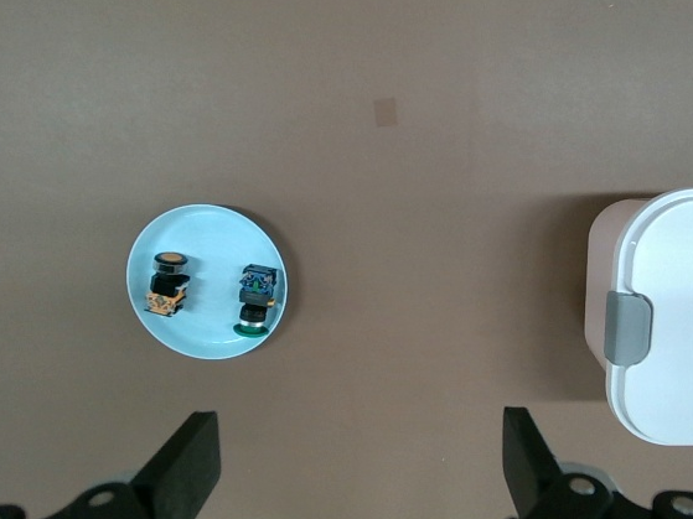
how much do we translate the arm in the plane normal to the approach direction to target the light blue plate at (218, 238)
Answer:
left: 19.3cm, then up: 2.6cm
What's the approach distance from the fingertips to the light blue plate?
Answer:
about 39.3cm
